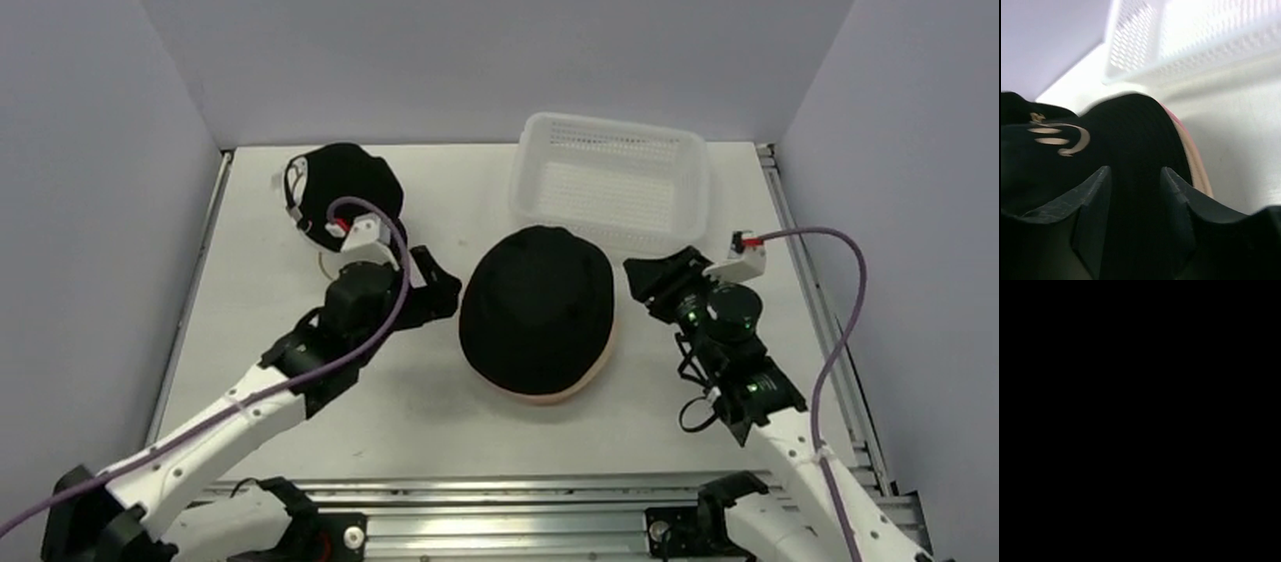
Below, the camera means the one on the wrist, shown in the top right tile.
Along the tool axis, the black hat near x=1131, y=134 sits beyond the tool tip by 2.5 in.
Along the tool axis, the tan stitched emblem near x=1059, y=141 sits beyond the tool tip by 1.6 in.
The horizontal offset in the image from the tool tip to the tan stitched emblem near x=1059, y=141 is 2.4 in to the left.
